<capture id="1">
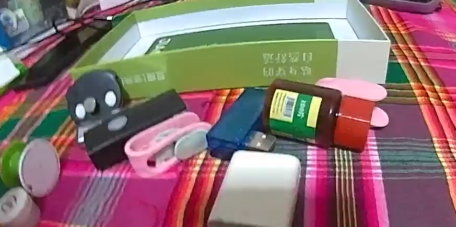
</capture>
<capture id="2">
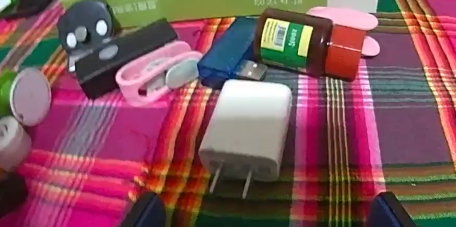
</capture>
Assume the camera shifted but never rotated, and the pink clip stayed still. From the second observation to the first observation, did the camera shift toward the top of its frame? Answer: Yes.
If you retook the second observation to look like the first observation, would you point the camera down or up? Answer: Up.
